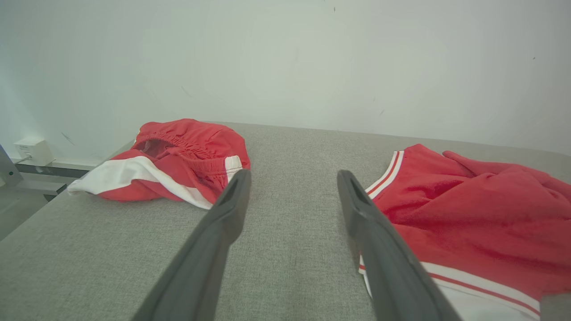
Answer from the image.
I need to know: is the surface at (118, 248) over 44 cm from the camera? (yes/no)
No
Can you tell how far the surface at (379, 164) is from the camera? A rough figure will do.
Approx. 35 cm
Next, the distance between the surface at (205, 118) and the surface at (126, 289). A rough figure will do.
Approx. 57 cm
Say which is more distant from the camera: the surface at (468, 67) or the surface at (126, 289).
The surface at (468, 67)
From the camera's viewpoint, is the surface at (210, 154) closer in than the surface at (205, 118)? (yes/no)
Yes
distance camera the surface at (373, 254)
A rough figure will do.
Approx. 7 cm
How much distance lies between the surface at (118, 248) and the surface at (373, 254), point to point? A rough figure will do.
Approx. 25 cm
